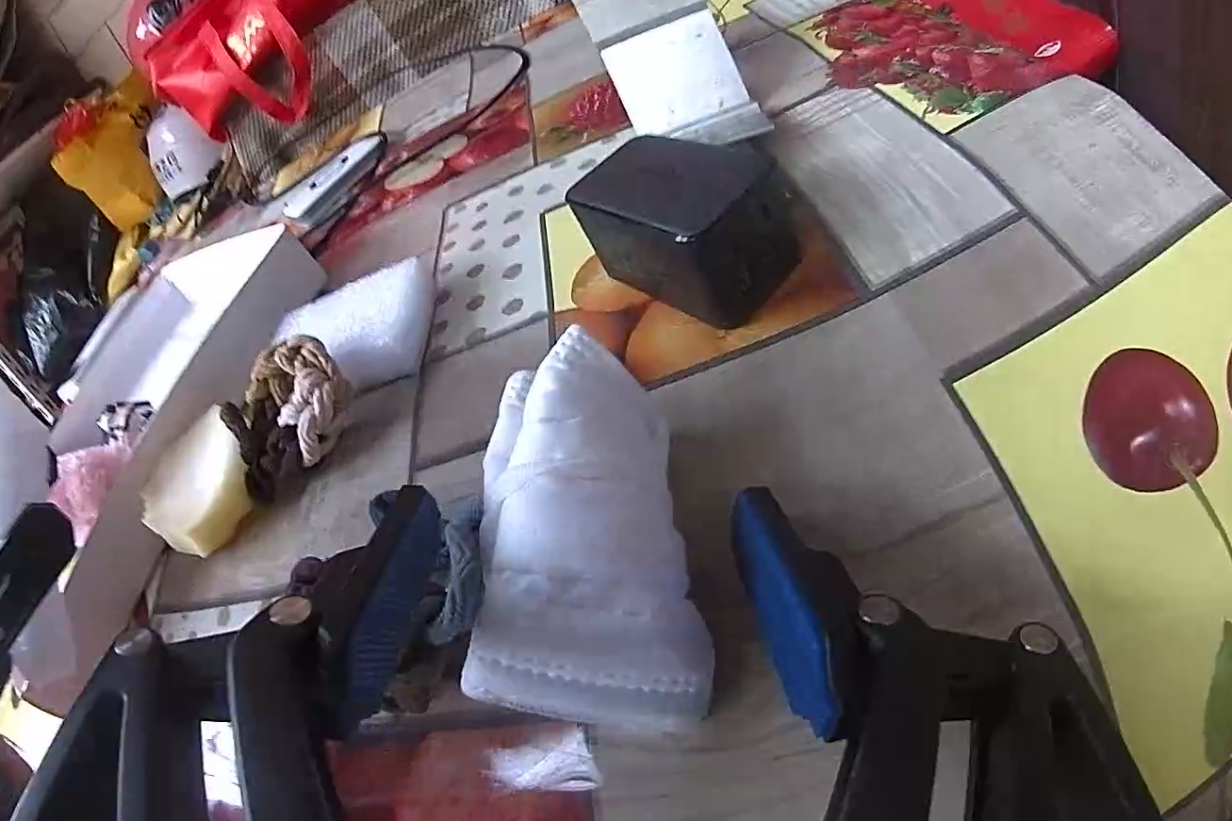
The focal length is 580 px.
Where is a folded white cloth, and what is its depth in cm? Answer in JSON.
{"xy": [583, 555], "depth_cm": 10.4}
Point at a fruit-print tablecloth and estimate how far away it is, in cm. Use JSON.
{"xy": [1064, 272], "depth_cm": 11.8}
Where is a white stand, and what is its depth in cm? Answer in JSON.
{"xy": [673, 56], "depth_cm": 23.9}
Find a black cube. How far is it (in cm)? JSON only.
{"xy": [687, 225], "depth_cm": 15.0}
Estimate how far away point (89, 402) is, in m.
0.353
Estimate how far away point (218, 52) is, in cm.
56.3
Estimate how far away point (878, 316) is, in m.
0.147
